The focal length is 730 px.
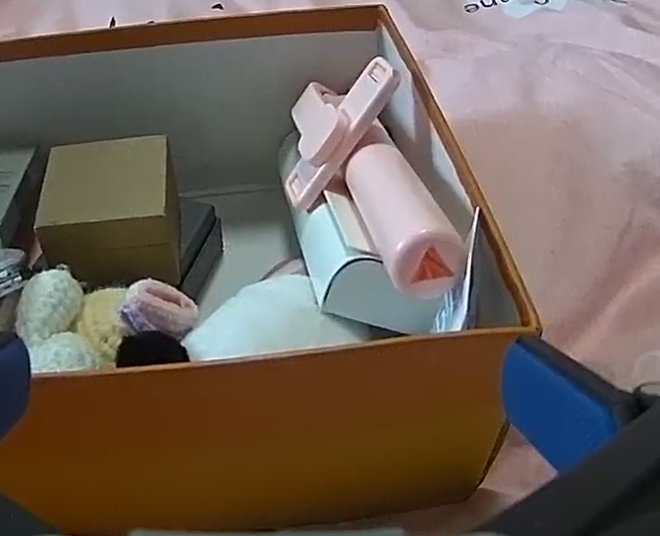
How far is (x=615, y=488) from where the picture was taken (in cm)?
7.3

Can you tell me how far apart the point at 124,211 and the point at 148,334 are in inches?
2.45

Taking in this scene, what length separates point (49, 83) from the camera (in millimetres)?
357

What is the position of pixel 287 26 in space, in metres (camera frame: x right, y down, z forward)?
(-0.021, -0.122, 0.361)

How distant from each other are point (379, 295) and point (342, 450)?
2.43 inches

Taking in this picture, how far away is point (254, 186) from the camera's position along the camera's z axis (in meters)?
0.430

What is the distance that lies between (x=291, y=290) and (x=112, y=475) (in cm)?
10.1

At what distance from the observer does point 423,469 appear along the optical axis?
0.889 ft

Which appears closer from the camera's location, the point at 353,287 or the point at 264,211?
the point at 353,287

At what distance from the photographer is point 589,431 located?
103 mm

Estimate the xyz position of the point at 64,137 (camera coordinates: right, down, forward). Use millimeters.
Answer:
(-145, -69, 384)

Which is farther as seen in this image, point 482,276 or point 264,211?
point 264,211

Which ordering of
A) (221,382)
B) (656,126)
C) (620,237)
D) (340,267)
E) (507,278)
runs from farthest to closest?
(656,126) → (620,237) → (340,267) → (507,278) → (221,382)

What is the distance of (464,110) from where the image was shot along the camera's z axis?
0.423m

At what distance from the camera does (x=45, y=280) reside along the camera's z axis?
0.280 m

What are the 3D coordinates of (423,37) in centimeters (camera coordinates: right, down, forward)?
(7.1, -16.9, 52.8)

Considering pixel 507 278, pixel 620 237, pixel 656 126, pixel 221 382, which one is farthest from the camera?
pixel 656 126

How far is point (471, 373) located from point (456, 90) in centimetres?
25.2

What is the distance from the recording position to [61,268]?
0.941ft

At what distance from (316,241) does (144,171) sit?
3.34 inches

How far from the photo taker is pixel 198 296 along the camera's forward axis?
0.367m

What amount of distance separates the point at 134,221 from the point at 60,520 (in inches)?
5.04

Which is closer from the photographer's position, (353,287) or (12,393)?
(12,393)
